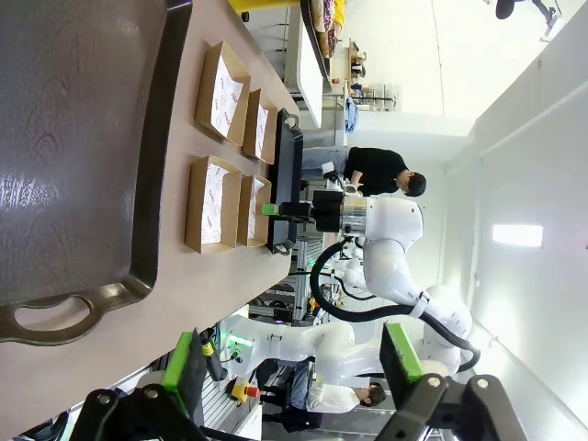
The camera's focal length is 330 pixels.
distance the brown tray @ (83, 139) and the spot at pixel (534, 153)
(Unit: mm) Return JSON. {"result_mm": 3083}
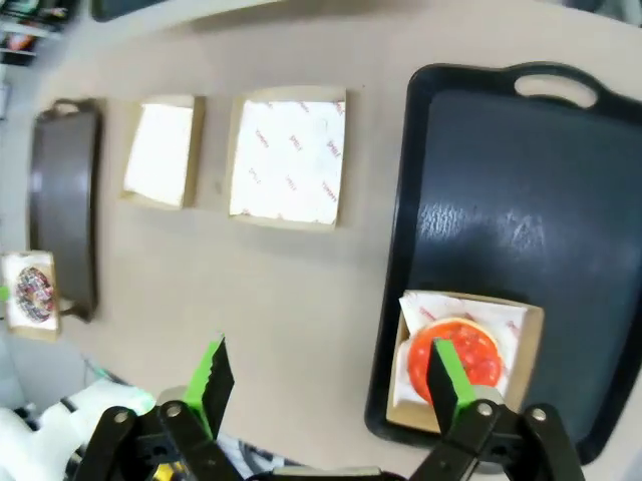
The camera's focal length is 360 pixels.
distance the spot at pixel (574, 131) and the red donut @ (484, 350)
(Unit: mm) Return JSON. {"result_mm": 225}
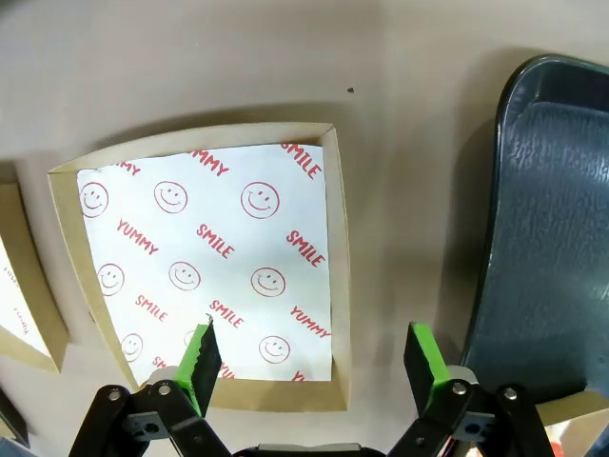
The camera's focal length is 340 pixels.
distance the spot at pixel (227, 295) and the empty box @ (205, 258)
(Unit: mm) Return JSON. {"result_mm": 24}
